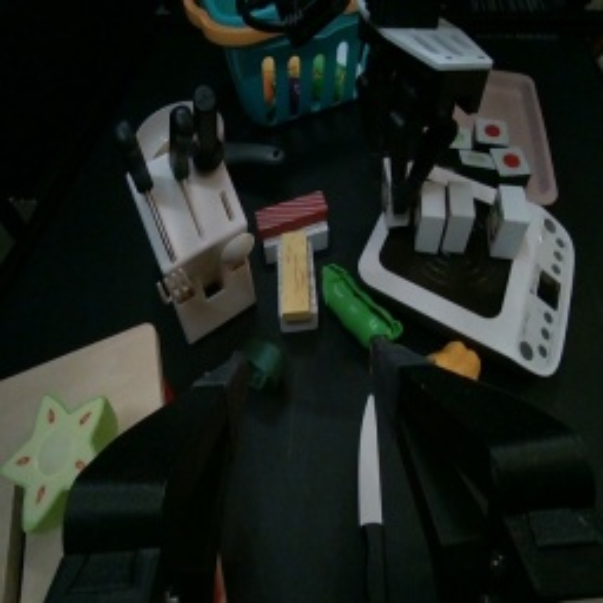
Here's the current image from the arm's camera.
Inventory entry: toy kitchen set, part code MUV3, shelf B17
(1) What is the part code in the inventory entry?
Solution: MUV3
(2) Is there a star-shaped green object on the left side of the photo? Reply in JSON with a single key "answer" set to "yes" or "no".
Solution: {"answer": "yes"}
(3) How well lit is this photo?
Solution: The photo is dim, with much of the background lost in shadow.
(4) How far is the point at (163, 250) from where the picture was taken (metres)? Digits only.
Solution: 0.276
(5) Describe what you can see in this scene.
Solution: A dark tabletop holds what look like toy kitchen items, including a knife block, a white cooktop with white blocks on it, a green pea pod shape and a knife. A teal basket with an orange rim sits at the back, and a light board with a green star-shaped piece is at the left. Black gripper fingers reach in from the bottom of the picture.
